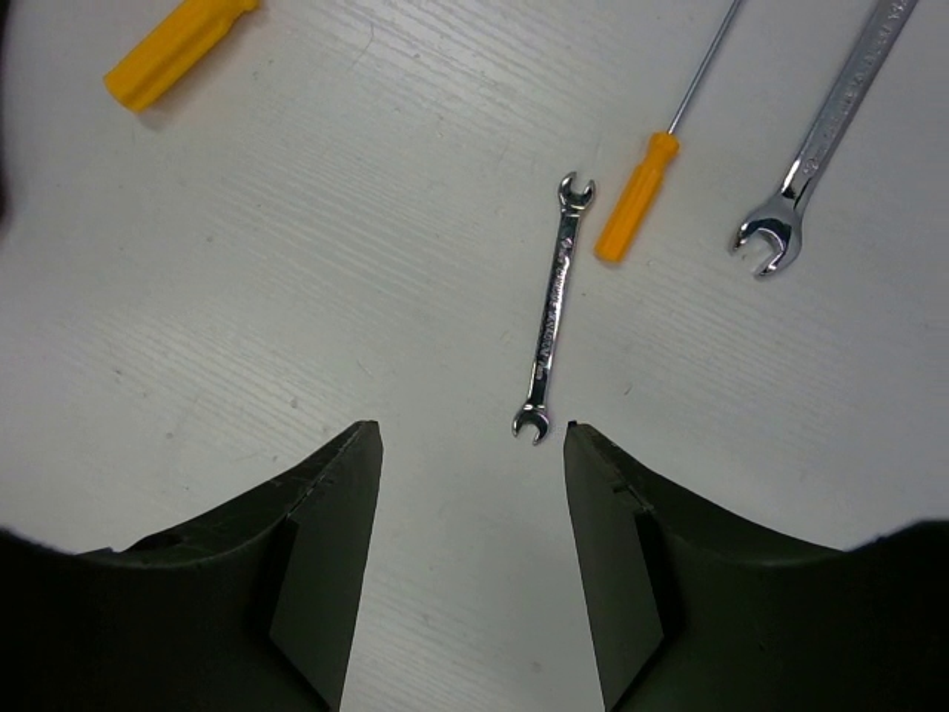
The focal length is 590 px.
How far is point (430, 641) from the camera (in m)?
0.260
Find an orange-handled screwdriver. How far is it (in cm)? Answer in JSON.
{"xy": [641, 192], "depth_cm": 21.5}
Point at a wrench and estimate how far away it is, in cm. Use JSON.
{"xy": [531, 414], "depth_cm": 23.9}
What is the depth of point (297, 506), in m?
0.090
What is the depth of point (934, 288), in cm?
22.0
